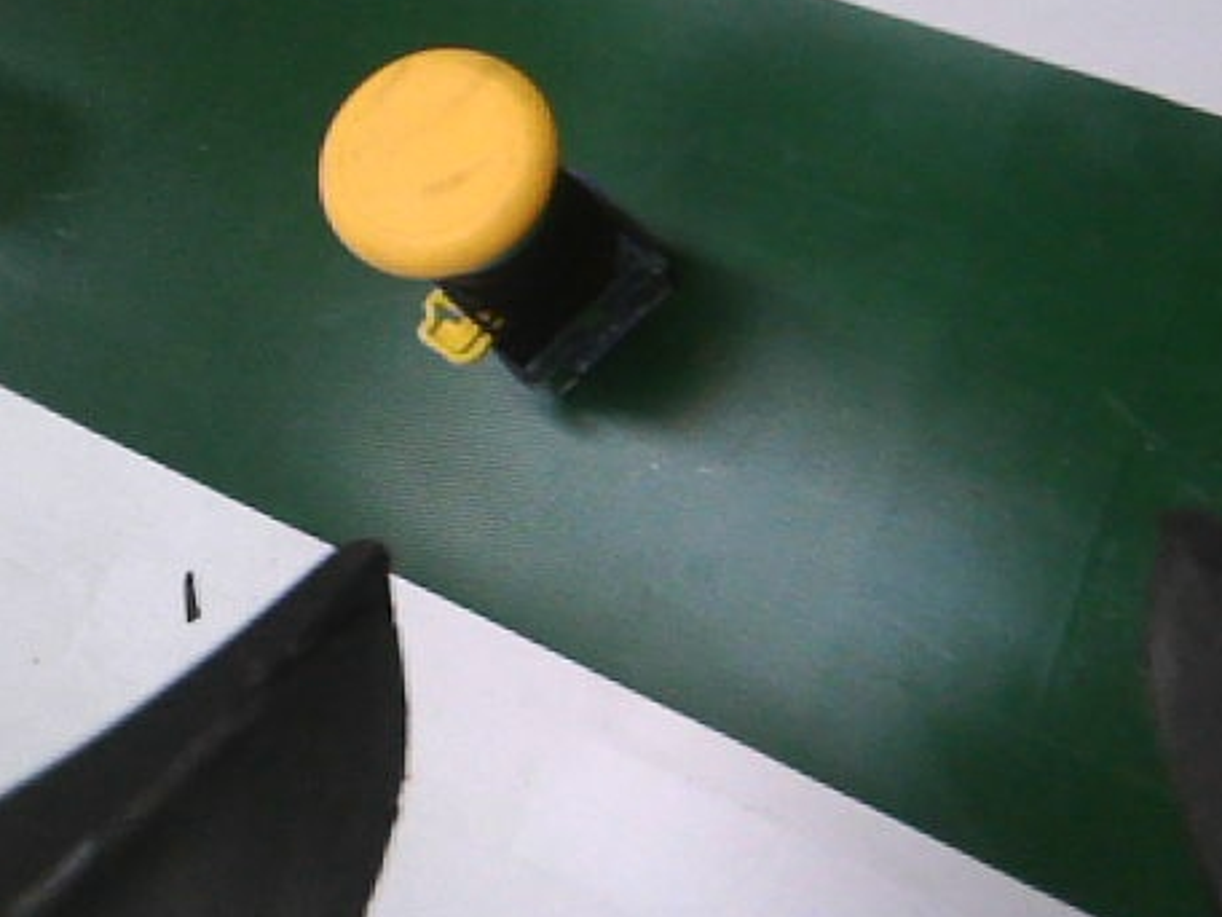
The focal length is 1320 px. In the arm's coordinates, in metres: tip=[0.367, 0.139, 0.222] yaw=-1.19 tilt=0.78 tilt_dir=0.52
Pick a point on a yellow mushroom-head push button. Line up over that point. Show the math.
Yellow mushroom-head push button: at (462, 207)
Spot straight below the gripper: (899, 739)
Offset right in the image ≈ -0.053 m
Offset up in the image ≈ 0.069 m
Image right, in the arm's axes = (cos(yaw), sin(yaw)) = (cos(-1.19), sin(-1.19)) = (0.372, -0.928)
Image up, in the arm's axes = (-sin(yaw), cos(yaw)) = (0.928, 0.372)
Move = offset right * image right + offset up * image up = -0.053 * (0.372, -0.928) + 0.069 * (0.928, 0.372) = (0.044, 0.075) m
Target = tip + move = (0.367, 0.139) + (0.044, 0.075) = (0.411, 0.214) m
Distance to move = sqrt(0.044^2 + 0.075^2) = 0.087 m
Lined up before the move (within 0.02 m)? 0.087 >= 0.02, so no
